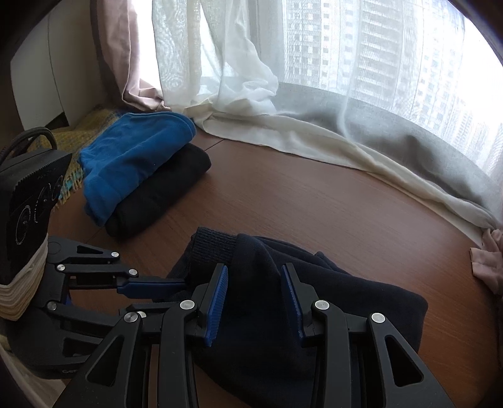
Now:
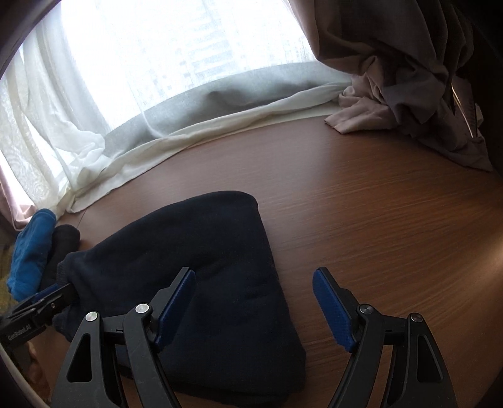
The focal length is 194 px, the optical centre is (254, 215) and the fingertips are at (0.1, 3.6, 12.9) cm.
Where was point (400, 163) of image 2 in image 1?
[479, 330]
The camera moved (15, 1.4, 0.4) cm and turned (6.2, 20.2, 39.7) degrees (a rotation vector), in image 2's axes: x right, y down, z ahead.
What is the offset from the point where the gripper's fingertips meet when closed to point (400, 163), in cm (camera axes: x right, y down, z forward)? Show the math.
Match in image 1: (479, 330)
Lens distortion: too large to triangulate
Estimated depth ≈ 20.3 cm
Right of the camera ≈ 20.0 cm
Down from the camera ≈ -7.1 cm
Offset = (right, down, depth) - fingertips = (20.0, -7.1, 20.3) - (0.1, 3.6, 12.9) = (19.9, -10.7, 7.4) cm
Between the fingers? no
